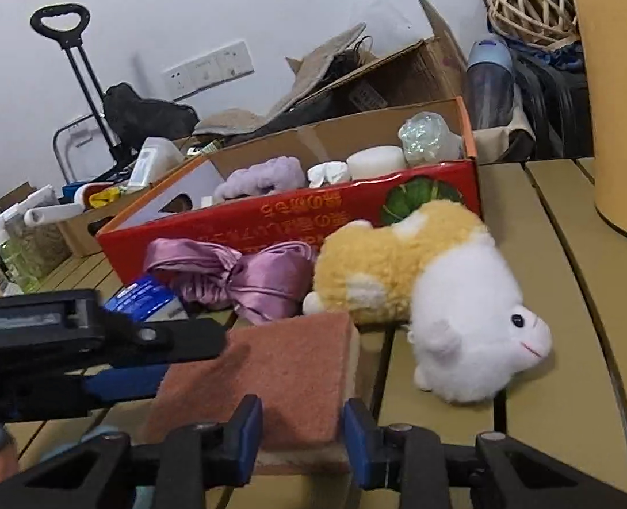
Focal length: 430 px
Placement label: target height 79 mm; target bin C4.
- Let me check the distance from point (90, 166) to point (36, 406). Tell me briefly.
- Best guess: 128.9 centimetres.
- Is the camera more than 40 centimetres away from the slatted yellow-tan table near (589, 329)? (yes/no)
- no
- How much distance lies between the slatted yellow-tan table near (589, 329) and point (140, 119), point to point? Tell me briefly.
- Around 94.6 centimetres.
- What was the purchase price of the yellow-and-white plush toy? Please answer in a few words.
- Cannot be determined from the photo.
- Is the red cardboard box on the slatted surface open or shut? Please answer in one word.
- Open
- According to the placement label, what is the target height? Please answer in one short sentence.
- The target height is 79 mm.
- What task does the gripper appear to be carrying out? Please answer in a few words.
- Grasping a reddish-brown block.
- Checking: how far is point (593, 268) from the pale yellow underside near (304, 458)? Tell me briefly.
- Just about 20.9 centimetres.
